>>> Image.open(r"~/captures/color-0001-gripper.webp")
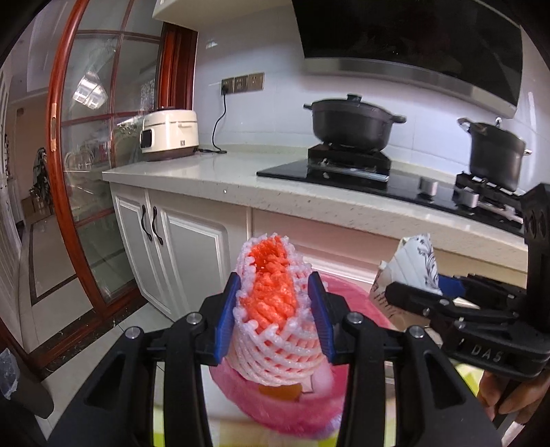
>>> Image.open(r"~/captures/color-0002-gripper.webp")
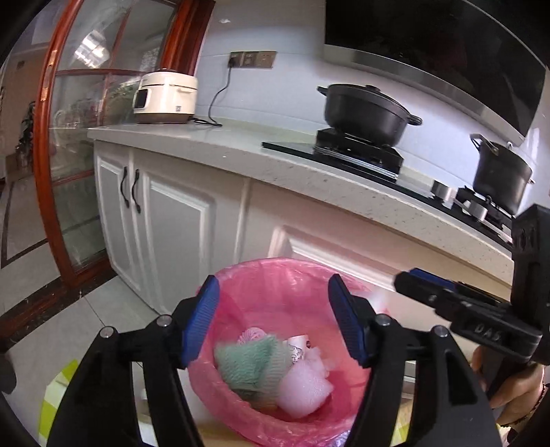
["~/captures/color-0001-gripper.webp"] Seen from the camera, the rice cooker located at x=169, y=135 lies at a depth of 769 mm.
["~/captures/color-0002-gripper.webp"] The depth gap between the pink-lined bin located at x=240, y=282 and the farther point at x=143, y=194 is 219 mm.
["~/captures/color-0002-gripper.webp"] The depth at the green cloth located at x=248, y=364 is 239 mm.
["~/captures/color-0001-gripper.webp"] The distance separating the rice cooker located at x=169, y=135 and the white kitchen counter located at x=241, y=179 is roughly 608 mm.
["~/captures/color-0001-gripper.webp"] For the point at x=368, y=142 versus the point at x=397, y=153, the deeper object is the point at x=397, y=153.
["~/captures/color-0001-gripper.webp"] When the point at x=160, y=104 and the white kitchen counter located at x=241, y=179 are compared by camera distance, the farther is the point at x=160, y=104.
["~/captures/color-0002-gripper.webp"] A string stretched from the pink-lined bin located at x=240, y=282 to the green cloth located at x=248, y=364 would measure 116 mm.
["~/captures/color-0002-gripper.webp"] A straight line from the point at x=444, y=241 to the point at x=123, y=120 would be 1301 mm long.
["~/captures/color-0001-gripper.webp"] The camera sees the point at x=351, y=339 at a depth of 70 mm.
